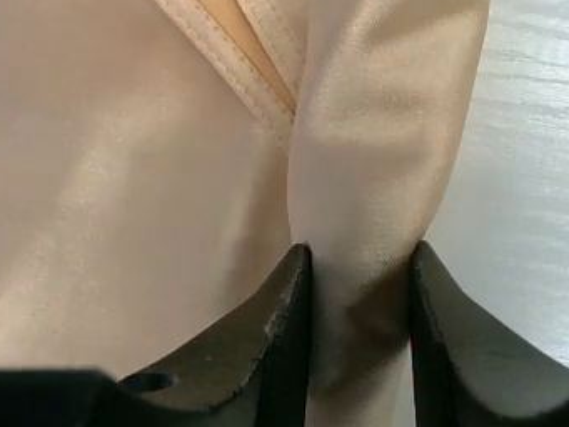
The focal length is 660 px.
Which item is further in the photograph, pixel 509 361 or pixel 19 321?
pixel 19 321

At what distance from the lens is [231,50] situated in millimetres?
164

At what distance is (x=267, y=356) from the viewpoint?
0.291ft

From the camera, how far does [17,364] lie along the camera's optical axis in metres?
0.186

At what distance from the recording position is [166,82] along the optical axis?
0.169 m

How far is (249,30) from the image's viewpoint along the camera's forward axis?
0.530 feet

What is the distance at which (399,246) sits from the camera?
0.136m

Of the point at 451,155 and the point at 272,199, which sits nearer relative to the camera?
the point at 451,155

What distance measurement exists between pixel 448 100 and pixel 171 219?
7.6 centimetres

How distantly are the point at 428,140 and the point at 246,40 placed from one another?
5.4cm

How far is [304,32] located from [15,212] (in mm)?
91

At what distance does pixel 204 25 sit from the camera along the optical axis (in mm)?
165

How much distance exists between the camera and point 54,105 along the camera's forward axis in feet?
0.582

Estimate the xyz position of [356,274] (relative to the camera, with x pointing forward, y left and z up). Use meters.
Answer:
(0.137, -0.015, -0.013)

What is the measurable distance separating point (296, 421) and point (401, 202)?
0.050 metres

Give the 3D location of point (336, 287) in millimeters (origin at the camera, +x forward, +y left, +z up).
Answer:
(139, -11, -16)

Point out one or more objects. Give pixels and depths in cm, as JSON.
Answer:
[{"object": "cloth", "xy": [74, 157], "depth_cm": 17.7}]

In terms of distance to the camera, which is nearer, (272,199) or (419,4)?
(419,4)
